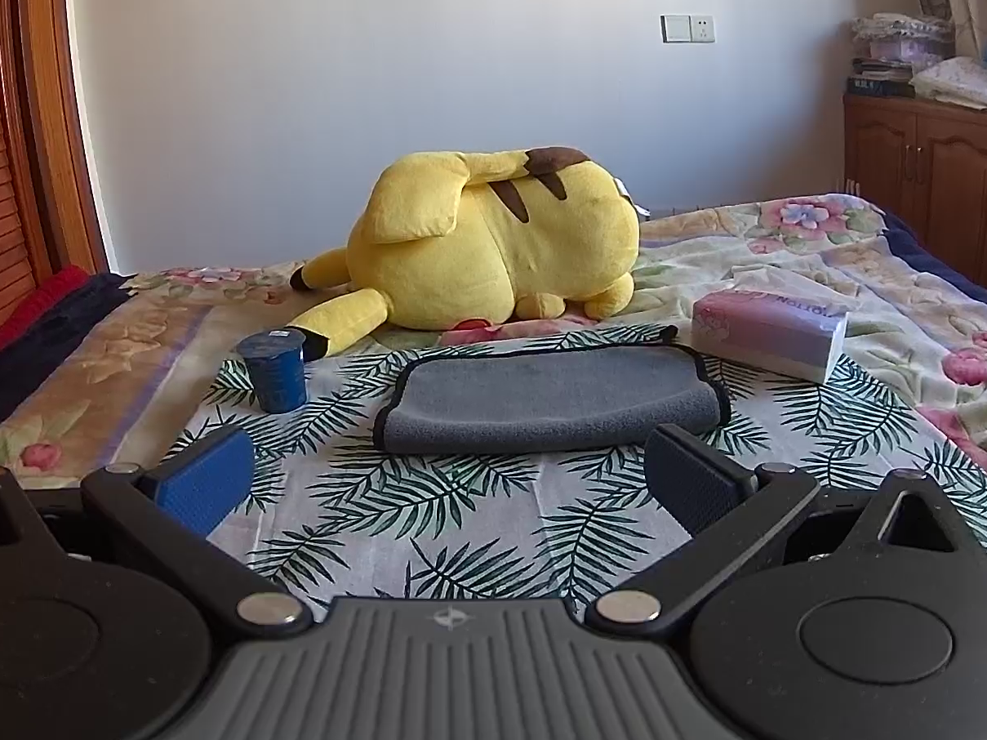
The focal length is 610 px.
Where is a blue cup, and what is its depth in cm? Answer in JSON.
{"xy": [273, 355], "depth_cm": 55.6}
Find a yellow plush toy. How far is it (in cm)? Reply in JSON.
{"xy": [499, 237], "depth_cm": 77.7}
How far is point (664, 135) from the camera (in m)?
1.76
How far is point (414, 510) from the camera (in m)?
0.42
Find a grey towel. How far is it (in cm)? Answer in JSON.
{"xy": [603, 395], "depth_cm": 53.8}
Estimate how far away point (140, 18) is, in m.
1.60
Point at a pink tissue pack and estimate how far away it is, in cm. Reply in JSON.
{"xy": [775, 333], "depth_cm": 53.7}
